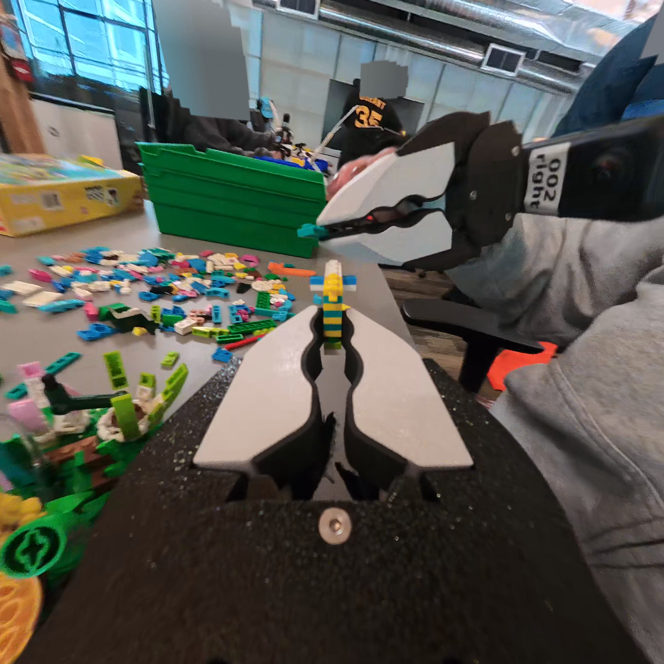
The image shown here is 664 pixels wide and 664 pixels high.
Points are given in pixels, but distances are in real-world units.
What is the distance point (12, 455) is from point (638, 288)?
408mm

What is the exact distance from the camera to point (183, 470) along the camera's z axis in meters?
0.062

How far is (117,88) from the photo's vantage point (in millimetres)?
3857

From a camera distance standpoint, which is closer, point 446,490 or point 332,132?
point 446,490

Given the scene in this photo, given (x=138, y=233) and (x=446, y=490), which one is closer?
(x=446, y=490)

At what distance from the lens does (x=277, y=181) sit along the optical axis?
433 mm

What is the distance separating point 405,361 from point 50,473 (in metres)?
0.165

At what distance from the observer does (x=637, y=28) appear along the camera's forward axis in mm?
609

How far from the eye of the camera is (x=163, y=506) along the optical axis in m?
0.056

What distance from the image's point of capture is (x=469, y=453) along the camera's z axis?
6.6 cm

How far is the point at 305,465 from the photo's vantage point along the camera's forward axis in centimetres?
7.4

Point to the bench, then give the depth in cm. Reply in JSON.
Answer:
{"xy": [43, 344], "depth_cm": 22.5}

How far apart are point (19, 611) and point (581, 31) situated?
20.607ft

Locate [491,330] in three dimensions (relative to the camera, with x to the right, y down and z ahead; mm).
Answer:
(250, -3, 436)

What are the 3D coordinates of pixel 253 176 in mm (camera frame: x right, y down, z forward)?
(-121, -239, 430)

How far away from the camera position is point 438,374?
8.9 cm

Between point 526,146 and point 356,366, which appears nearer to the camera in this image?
point 356,366

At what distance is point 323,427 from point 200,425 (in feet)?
0.486
